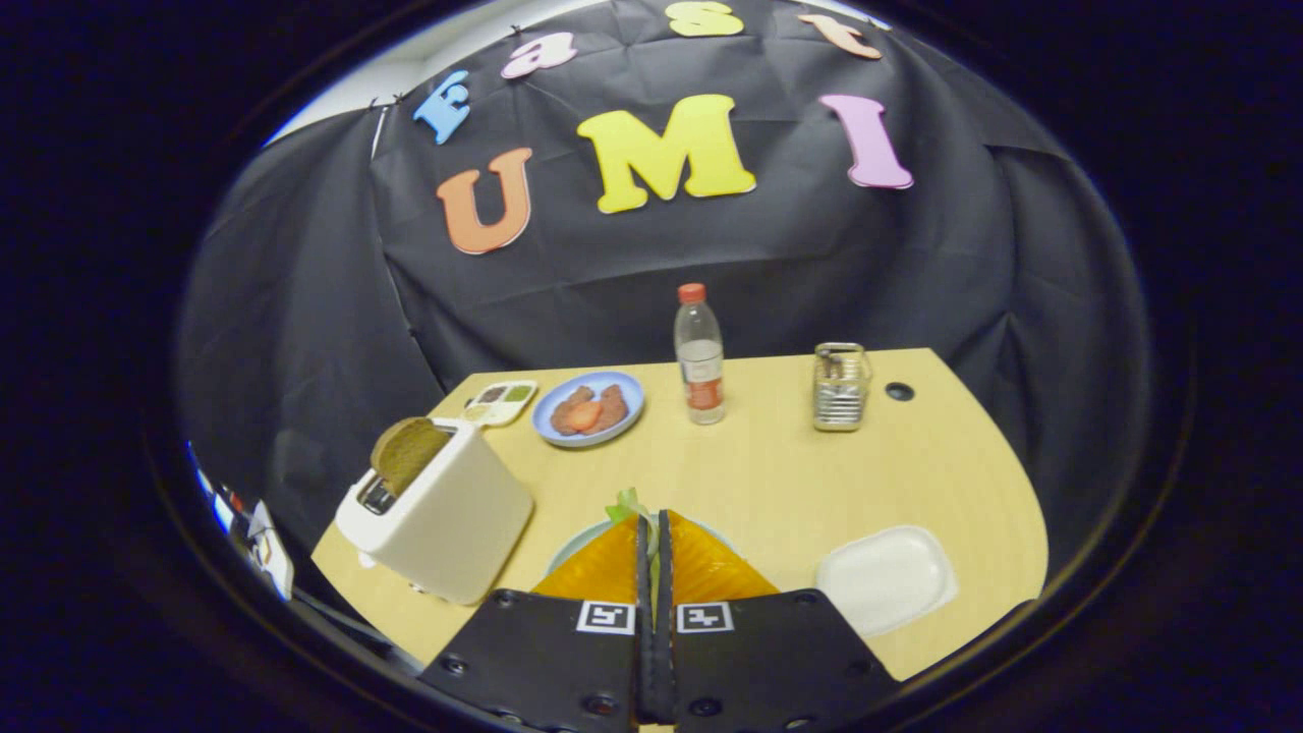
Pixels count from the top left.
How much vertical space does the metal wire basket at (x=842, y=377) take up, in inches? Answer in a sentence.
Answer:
In this pose, the height of the metal wire basket at (x=842, y=377) is 4.0 inches.
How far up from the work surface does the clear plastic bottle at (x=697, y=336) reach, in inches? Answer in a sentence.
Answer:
As it sits, the clear plastic bottle at (x=697, y=336) is 9.3 inches tall.
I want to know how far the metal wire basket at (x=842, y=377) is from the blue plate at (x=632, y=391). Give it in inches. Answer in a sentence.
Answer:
The straight-line distance between the metal wire basket at (x=842, y=377) and the blue plate at (x=632, y=391) is 14.2 inches.
